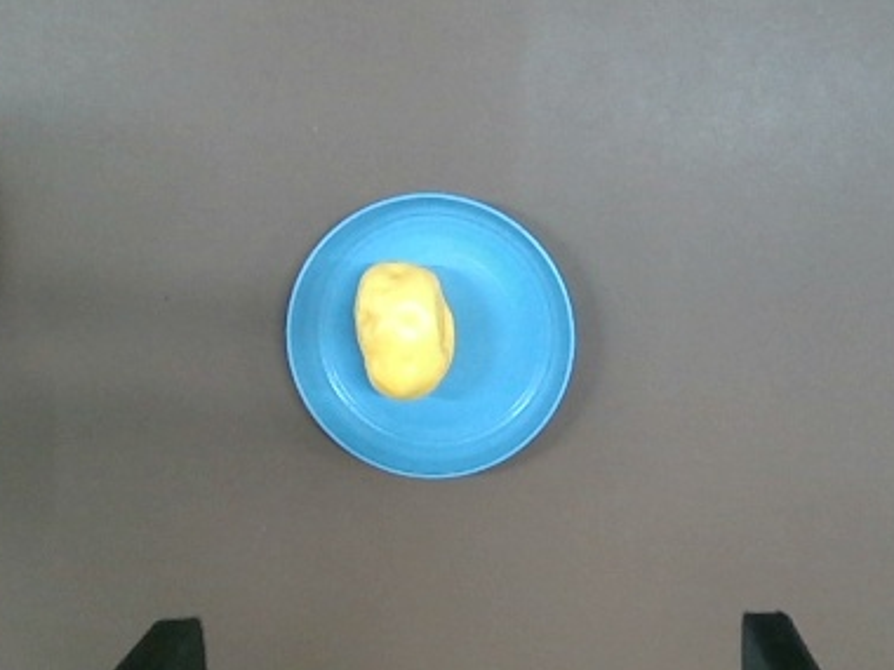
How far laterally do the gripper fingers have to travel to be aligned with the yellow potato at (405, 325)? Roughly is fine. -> Around 7 centimetres left.
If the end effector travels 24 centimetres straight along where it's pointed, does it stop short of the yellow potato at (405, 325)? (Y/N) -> Y.
